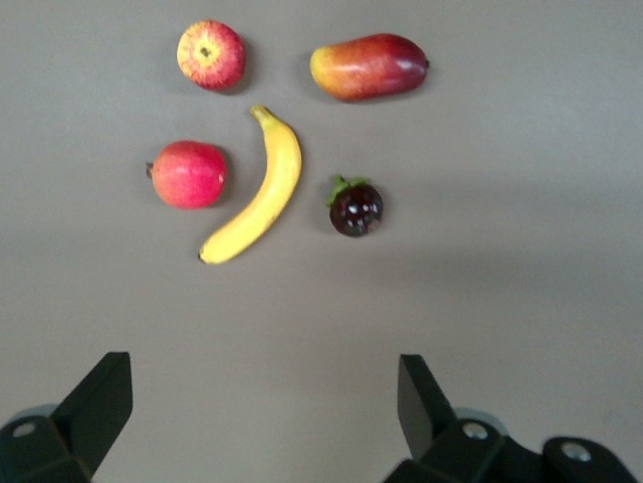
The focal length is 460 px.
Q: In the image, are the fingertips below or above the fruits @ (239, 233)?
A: below
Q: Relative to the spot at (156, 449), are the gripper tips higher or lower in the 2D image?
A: higher
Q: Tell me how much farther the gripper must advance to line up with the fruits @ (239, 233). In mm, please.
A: 349
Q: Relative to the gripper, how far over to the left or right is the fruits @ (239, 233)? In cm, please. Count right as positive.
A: -5.1
